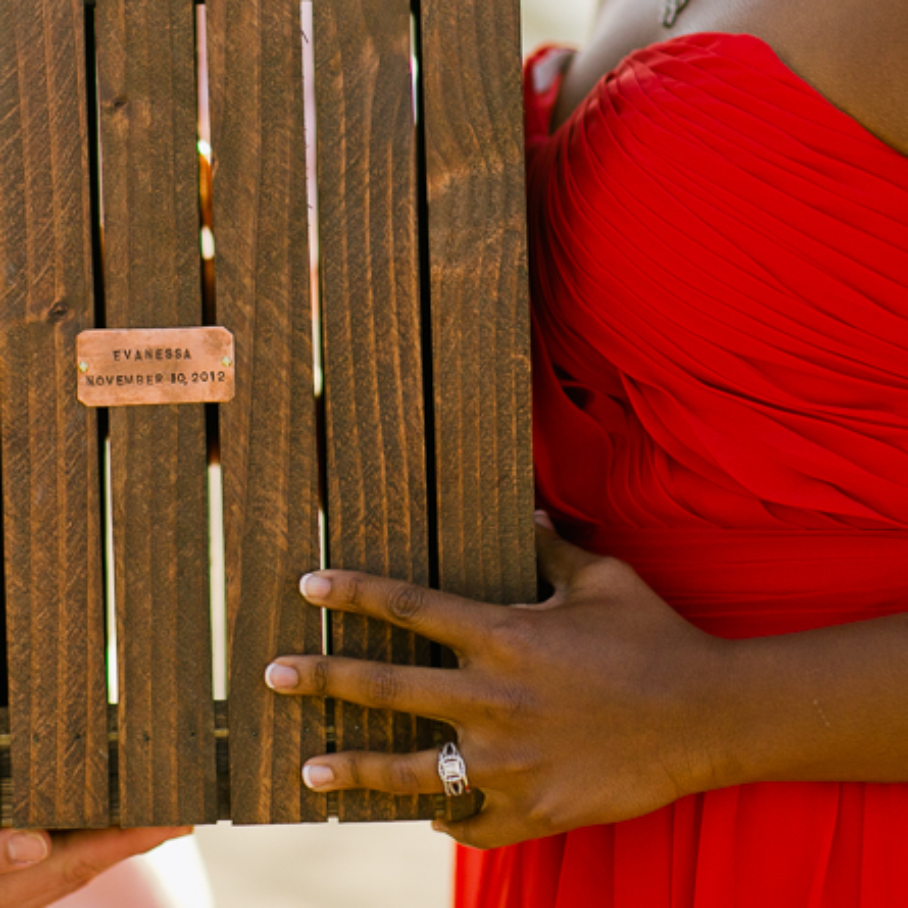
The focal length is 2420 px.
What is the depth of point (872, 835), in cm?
104.5
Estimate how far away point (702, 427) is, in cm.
105.7
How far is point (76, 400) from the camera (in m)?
0.94
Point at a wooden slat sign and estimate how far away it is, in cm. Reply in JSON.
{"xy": [135, 327], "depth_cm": 94.1}
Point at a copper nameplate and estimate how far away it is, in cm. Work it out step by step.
Pixel: (154, 366)
Edges: (76, 368), (233, 366)
Apparent size = √((233 - 76)² + (368 - 366)²) = 157 px
True size ≈ 6.1 cm
Distance = focal length × true size / apparent size = 2420 × 6.1 / 157 = 94.0 cm
